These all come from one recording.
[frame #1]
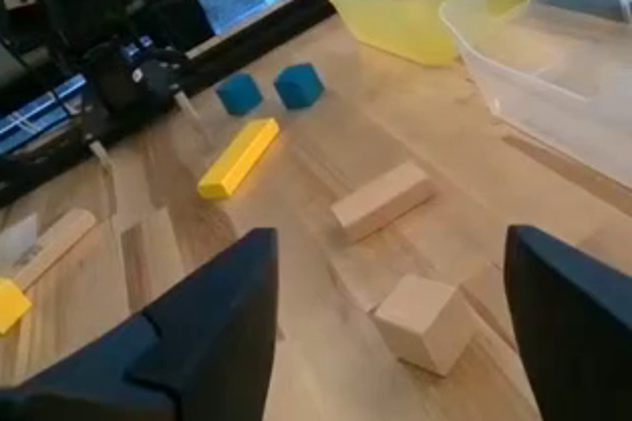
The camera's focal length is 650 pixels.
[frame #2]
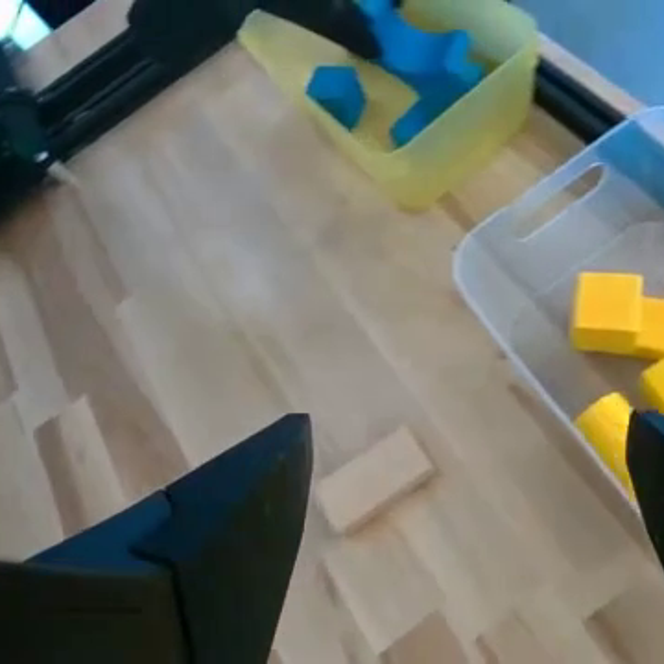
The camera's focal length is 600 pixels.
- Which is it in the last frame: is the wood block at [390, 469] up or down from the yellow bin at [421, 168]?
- down
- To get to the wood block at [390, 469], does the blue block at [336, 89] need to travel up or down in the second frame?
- down
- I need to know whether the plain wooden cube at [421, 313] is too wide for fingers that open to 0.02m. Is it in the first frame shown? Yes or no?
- yes
